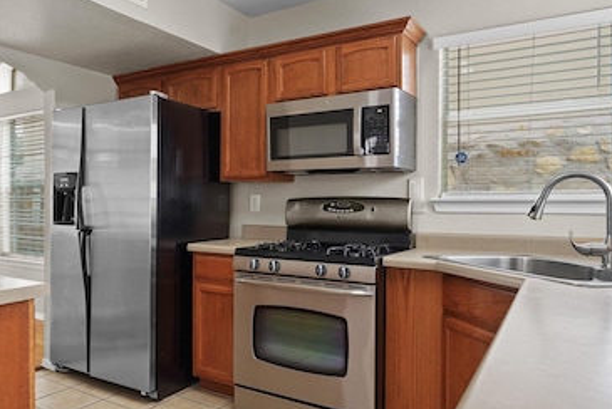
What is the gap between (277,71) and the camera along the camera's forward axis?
3.09 m

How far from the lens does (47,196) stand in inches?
134

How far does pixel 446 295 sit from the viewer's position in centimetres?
243

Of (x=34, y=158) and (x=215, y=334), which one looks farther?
(x=34, y=158)

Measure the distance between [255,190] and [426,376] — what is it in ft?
5.36

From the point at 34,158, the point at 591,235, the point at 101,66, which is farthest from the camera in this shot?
the point at 34,158

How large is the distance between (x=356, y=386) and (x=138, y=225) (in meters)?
1.46

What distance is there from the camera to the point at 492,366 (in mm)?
884

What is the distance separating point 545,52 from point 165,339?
2601mm

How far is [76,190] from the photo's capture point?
9.99 feet

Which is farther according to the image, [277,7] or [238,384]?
[277,7]

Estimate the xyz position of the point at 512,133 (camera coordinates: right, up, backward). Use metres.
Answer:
(1.07, 0.39, -2.96)

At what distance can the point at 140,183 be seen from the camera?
2.86 meters

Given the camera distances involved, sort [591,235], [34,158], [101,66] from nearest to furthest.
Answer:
[591,235]
[101,66]
[34,158]

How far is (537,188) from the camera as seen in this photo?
2.89m

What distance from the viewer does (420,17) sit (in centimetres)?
313

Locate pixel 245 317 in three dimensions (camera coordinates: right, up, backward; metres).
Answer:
(-0.34, -0.61, -2.76)

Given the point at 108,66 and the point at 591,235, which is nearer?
the point at 591,235

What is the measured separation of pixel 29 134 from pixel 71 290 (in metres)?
2.09

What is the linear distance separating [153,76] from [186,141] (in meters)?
0.73

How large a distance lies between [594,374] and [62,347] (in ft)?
10.3

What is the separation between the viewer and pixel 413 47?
9.96 feet

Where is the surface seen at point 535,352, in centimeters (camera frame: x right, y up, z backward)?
(39, -26, -97)
